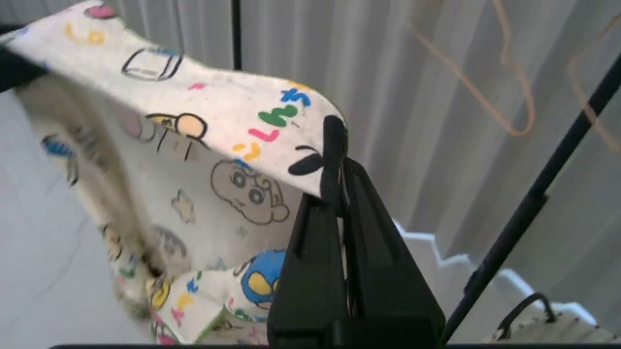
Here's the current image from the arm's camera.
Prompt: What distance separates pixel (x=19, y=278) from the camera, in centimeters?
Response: The camera is 107.6 cm from pixel (x=19, y=278).

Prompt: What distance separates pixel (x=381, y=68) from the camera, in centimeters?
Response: The camera is 118.2 cm from pixel (x=381, y=68).

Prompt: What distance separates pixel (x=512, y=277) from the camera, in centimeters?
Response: The camera is 124.6 cm from pixel (x=512, y=277).

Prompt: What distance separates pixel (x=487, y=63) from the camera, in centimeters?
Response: The camera is 98.0 cm from pixel (x=487, y=63).

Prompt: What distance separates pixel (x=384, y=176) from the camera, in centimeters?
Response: The camera is 139.4 cm from pixel (x=384, y=176).

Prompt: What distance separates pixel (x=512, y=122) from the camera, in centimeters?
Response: The camera is 99.6 cm from pixel (x=512, y=122).

